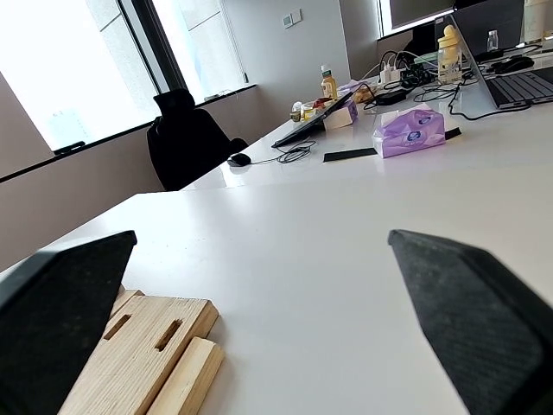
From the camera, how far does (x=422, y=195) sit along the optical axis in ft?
1.342

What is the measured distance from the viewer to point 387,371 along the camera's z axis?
0.212 m

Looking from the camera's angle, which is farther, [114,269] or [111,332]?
[111,332]

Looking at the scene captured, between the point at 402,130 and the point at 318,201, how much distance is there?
0.787ft

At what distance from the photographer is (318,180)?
59.1 cm

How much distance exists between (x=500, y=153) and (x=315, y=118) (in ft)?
1.722

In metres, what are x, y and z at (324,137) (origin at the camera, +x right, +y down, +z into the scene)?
(0.186, -0.283, 0.879)

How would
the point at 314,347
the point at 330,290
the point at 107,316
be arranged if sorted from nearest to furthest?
the point at 107,316
the point at 314,347
the point at 330,290

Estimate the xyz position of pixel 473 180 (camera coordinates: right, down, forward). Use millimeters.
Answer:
(313, -64, 402)

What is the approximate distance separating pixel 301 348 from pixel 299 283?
8.9cm

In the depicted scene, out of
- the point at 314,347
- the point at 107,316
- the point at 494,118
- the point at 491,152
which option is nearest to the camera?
the point at 107,316

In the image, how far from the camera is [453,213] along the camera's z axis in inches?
13.83

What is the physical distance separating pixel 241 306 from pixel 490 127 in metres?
0.619

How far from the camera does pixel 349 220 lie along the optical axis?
414 mm

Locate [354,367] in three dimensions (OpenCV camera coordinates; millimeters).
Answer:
(72, 122, 222)

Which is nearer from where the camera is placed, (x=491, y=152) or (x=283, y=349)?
(x=283, y=349)

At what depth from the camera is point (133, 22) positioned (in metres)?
1.777

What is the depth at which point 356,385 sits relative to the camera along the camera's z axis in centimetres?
21.0

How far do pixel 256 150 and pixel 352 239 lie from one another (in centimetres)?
74.3

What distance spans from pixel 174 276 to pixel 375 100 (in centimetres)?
104.4

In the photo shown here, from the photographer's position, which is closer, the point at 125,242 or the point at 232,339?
the point at 125,242

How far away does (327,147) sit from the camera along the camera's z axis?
0.776m

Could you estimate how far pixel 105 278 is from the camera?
77 mm
